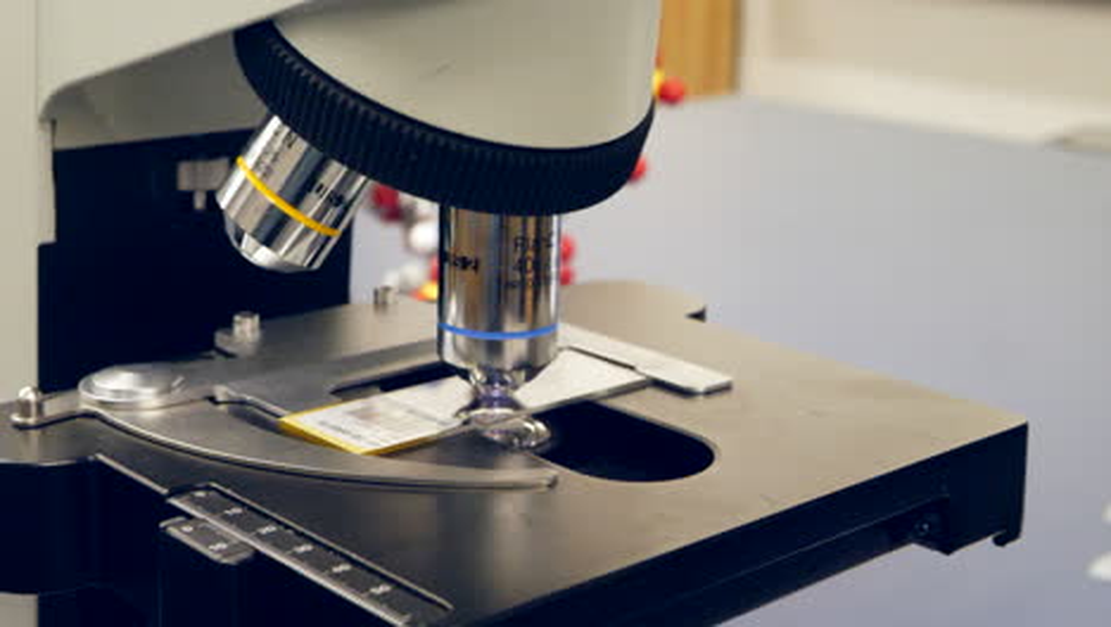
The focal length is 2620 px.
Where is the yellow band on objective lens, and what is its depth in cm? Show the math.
Position in the image: (283, 203)
Edge pixels: (236, 165), (338, 236)
Apparent size = sqrt((338 - 236)^2 + (236 - 165)^2) = 124 px
True size: about 2.5 cm
Distance from the camera = focal length * true size / apparent size = 2620 * 2.5 / 124 = 52.8 cm
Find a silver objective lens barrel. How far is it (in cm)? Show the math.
Position in the image: (497, 295)
Edge pixels: (494, 214), (502, 385)
Apparent size = sqrt((502 - 494)^2 + (385 - 214)^2) = 171 px
True size: about 3.5 cm
Distance from the camera = focal length * true size / apparent size = 2620 * 3.5 / 171 = 53.6 cm
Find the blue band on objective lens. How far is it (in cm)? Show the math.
Position in the image: (499, 333)
Edge pixels: (440, 326), (554, 331)
Apparent size = sqrt((554 - 440)^2 + (331 - 326)^2) = 114 px
True size: about 2.3 cm
Distance from the camera = focal length * true size / apparent size = 2620 * 2.3 / 114 = 52.9 cm
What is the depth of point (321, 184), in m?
0.53
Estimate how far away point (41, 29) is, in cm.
56.2
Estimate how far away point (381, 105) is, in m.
0.50
